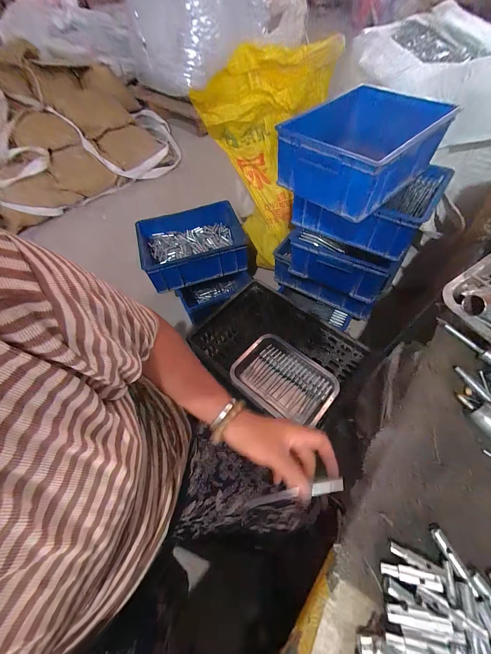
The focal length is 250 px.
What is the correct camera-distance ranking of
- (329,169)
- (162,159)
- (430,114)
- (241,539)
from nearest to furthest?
(241,539) < (329,169) < (430,114) < (162,159)

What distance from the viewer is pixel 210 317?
81.8cm

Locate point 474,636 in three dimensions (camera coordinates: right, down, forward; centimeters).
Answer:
(19.7, 26.6, 21.8)

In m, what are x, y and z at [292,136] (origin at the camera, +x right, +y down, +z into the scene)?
(0.098, -0.402, 0.534)

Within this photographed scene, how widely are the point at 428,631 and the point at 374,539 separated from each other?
0.222 feet

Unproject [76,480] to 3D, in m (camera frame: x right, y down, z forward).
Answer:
(-0.154, 0.141, 0.232)

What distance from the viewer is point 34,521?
0.663 ft

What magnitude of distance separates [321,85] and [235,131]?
276mm

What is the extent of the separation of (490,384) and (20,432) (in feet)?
1.722

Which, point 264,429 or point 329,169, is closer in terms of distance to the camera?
point 264,429

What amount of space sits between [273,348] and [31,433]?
61.7 cm

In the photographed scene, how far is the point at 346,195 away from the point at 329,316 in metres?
0.535

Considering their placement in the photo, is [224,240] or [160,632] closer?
[160,632]

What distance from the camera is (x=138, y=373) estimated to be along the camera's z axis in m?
0.309

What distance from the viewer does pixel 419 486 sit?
0.946 ft

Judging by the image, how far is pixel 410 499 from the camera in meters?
0.282

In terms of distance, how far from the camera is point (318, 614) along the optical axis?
9.36 inches

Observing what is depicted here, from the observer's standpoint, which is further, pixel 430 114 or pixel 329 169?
pixel 430 114

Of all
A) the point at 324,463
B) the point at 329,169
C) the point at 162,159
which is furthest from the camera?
the point at 162,159

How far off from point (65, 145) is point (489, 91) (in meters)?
2.388

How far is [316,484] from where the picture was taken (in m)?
0.325

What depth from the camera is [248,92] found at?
79.4 cm

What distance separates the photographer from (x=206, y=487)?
0.420m
